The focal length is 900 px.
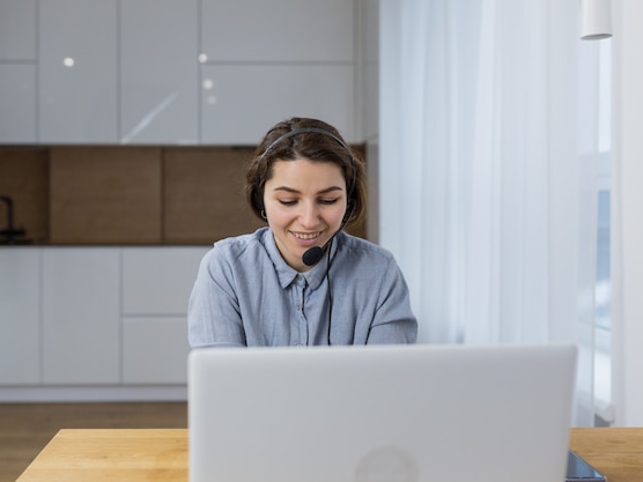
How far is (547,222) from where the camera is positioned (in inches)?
94.7

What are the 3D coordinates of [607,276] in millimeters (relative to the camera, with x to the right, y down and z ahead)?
(762, 95, 2396)

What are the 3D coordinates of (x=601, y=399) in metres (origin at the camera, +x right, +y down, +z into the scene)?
(0.75, 0.42, 2.41)

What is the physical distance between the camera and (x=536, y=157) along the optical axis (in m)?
2.51

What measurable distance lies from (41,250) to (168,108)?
108cm

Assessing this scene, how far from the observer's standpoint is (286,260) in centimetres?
191

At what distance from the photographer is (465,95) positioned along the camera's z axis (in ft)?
10.4

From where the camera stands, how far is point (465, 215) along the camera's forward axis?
3.27 meters

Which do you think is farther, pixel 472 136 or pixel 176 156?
pixel 176 156

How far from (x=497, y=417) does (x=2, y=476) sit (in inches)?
121

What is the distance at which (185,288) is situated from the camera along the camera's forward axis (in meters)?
5.14

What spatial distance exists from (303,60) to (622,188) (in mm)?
3253

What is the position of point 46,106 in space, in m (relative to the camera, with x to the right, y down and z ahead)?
(-1.57, -0.77, 5.15)

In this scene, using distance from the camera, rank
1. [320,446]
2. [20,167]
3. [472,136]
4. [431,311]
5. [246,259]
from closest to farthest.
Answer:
[320,446], [246,259], [472,136], [431,311], [20,167]

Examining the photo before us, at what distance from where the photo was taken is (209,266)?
1.86 m

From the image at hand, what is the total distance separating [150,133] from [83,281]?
93 cm

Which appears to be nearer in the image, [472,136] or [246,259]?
[246,259]

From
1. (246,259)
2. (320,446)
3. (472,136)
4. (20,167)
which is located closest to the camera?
(320,446)

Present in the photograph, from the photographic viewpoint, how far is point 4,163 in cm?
552

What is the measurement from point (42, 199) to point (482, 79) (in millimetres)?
3365

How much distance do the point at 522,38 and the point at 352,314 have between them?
117 centimetres

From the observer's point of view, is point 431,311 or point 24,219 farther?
point 24,219

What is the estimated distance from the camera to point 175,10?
5164 mm
